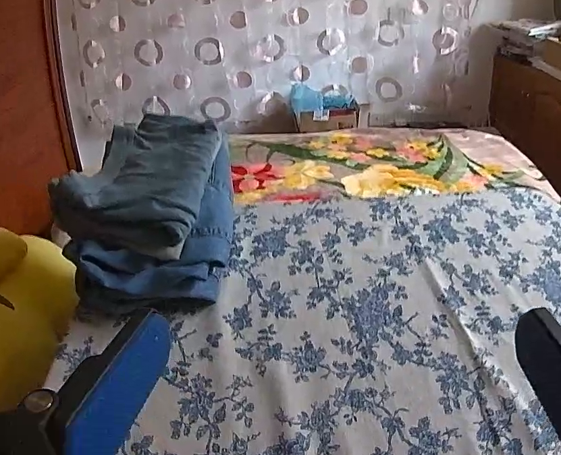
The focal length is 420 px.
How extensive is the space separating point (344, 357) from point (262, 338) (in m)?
0.080

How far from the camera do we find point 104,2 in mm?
1776

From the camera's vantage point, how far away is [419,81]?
80.15 inches

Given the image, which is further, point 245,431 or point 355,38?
point 355,38

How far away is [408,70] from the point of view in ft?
6.592

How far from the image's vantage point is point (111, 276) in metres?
0.380

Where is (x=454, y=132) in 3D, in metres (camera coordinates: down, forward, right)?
(-0.377, 1.534, 0.686)

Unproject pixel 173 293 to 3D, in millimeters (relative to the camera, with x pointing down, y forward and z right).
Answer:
(66, 404, -107)

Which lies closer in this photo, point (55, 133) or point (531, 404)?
point (531, 404)

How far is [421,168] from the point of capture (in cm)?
125.7

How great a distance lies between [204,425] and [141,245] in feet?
0.567

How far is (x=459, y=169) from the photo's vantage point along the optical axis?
1247 millimetres

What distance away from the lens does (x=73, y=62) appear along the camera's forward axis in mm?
1928

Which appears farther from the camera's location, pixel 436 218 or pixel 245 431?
pixel 436 218

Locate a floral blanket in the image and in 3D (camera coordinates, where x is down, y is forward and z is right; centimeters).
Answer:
(366, 169), at (-17.7, 125.6, 26.1)

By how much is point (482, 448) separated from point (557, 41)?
6.574 ft

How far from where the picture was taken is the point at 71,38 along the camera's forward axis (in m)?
1.863

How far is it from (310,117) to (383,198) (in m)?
1.456

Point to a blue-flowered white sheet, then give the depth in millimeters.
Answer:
(386, 339), 378 millimeters
